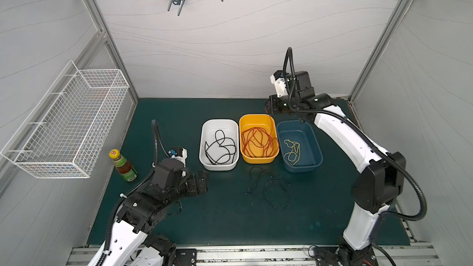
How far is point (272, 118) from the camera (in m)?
1.070
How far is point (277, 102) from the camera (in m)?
0.759
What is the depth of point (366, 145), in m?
0.515
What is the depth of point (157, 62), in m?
1.081
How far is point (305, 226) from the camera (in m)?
0.822
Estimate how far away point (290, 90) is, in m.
0.680
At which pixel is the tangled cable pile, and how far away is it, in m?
(267, 182), 0.919 m
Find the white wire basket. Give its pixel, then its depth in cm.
(60, 132), 68.6 cm
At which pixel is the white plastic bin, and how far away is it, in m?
(219, 146), 1.020 m
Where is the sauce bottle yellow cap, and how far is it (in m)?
(125, 169), 0.853 m
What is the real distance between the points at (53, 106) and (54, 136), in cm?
8.8
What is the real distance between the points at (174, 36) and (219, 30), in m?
0.200
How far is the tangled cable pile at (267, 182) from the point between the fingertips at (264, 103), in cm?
31.8
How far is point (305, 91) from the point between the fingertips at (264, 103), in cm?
22.7
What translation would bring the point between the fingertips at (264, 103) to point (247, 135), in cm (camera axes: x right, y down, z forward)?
-5.5, 13.5, 18.7
